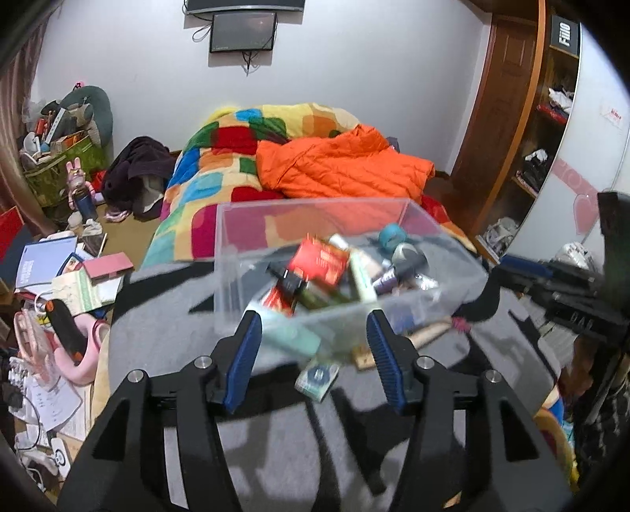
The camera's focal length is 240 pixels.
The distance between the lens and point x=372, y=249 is 34.2 cm.
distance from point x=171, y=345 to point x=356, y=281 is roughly 20.6 cm
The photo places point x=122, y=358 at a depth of 16.4 cm.
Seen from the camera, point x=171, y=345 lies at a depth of 18.5 cm.
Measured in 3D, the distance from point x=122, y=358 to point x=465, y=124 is 276.2 cm.
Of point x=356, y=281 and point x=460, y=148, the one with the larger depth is point x=460, y=148.
